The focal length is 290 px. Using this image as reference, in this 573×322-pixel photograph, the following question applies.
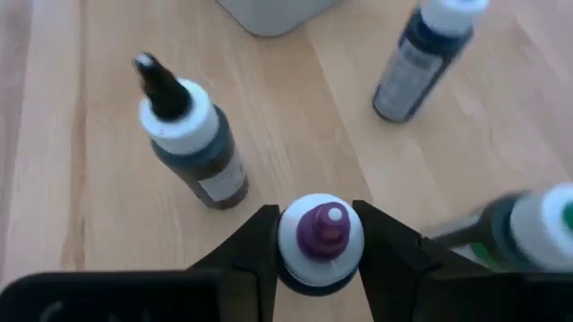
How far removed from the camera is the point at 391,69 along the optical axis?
179 mm

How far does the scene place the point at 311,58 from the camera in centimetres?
24.1

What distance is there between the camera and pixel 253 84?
0.756 feet

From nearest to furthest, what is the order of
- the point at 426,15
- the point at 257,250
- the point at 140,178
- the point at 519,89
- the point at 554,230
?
the point at 257,250 < the point at 554,230 < the point at 426,15 < the point at 140,178 < the point at 519,89

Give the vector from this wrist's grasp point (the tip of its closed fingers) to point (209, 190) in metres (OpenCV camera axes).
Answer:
(-0.051, -0.004, 0.039)

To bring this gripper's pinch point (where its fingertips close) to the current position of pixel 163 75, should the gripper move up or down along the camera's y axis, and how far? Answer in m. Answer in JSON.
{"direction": "up", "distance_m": 0.047}

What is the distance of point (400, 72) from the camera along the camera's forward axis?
0.563ft

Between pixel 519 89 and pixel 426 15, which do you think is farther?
pixel 519 89

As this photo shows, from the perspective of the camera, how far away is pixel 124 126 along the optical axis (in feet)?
0.707

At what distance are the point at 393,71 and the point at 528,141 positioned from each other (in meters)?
0.122

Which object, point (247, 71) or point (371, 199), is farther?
point (247, 71)

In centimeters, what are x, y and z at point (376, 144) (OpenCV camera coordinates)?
(6.3, -1.3, 20.9)

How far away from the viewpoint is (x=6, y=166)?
203 mm

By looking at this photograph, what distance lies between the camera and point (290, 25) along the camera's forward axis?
24.5 centimetres

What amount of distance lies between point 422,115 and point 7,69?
13.26 inches

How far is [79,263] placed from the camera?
0.177 m

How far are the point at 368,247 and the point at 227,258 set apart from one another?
4.4cm

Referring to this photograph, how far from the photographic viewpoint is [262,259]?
0.204 feet

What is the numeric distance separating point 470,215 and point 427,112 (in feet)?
0.264

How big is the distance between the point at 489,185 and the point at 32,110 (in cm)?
34.1

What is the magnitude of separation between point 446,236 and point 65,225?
0.228m

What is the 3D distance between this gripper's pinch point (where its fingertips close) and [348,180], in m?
0.095

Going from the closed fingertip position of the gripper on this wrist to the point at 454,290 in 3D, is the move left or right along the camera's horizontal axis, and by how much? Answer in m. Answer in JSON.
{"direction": "right", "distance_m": 0.018}

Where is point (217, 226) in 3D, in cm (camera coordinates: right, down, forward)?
(-4.6, 4.2, 18.6)

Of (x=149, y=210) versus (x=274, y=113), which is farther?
(x=274, y=113)

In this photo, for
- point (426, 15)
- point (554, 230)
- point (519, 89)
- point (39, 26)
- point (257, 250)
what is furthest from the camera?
point (39, 26)

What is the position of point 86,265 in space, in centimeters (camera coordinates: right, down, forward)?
(-12.5, 6.4, 17.7)
